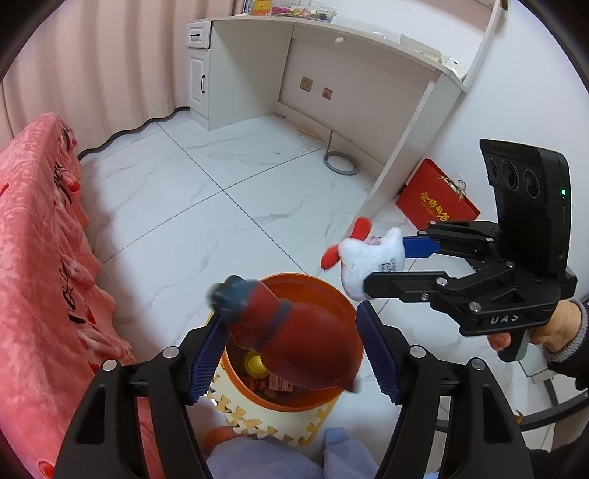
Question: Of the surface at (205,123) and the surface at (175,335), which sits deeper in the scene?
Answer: The surface at (205,123).

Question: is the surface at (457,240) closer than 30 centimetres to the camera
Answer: Yep.

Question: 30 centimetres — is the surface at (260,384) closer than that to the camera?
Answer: Nope.

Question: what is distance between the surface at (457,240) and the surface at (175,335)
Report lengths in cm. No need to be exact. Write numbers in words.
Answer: Seventy centimetres.

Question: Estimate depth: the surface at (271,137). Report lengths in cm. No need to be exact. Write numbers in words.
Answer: One hundred twenty-one centimetres.

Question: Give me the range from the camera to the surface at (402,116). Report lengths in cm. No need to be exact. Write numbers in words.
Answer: Ninety centimetres.

